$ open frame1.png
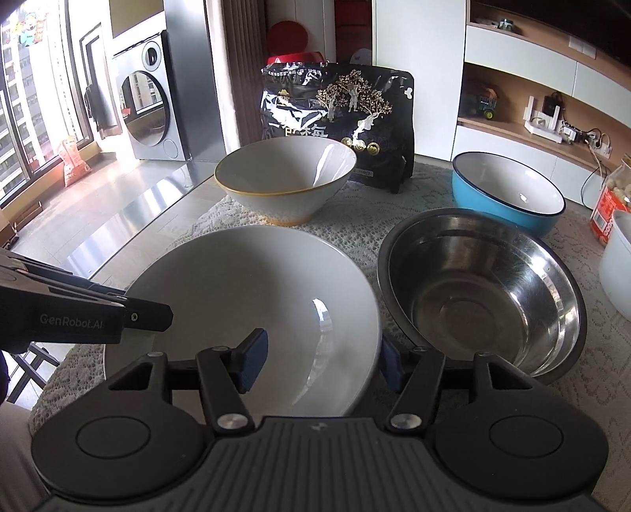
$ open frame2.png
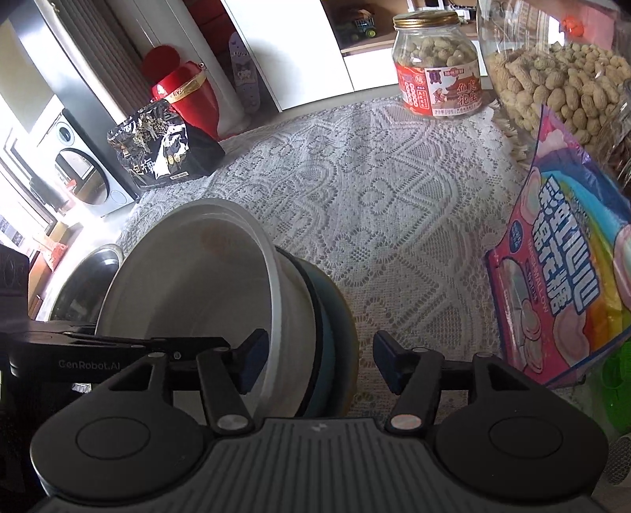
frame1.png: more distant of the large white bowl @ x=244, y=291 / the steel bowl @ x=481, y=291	the steel bowl
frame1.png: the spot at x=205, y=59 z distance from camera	105 centimeters
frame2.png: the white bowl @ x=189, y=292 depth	17 centimeters
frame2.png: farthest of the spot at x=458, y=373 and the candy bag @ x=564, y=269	the candy bag @ x=564, y=269
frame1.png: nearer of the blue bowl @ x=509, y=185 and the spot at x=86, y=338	the spot at x=86, y=338
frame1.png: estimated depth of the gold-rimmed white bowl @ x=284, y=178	36 centimeters
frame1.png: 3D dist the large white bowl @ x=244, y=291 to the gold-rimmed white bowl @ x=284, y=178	21 centimeters
